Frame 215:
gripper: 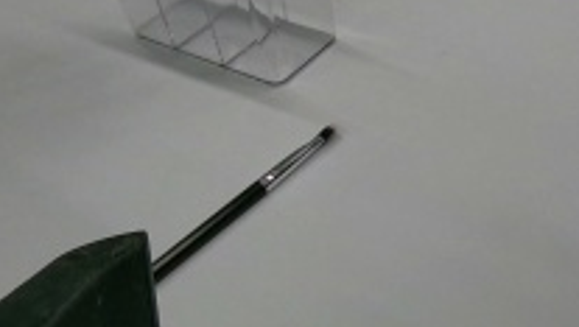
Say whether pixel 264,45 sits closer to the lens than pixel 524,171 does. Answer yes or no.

no

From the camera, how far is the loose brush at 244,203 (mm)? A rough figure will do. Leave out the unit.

289

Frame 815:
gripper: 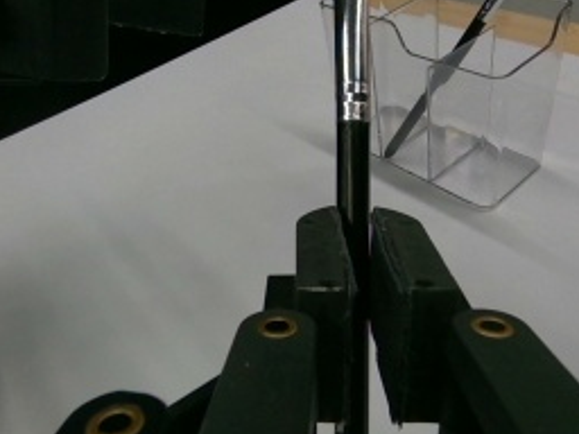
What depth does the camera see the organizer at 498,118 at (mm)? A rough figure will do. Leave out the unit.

244

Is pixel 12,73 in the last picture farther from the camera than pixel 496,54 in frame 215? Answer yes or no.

no

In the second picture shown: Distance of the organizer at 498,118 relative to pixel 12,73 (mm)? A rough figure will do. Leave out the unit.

215

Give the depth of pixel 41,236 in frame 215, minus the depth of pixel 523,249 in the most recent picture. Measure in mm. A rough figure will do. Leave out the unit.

43

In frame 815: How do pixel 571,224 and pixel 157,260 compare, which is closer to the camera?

pixel 571,224

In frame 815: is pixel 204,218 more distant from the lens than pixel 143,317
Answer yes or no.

yes

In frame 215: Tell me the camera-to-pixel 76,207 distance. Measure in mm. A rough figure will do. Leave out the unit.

310

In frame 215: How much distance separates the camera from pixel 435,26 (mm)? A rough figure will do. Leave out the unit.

375

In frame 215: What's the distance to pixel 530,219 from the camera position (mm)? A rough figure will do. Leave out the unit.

253

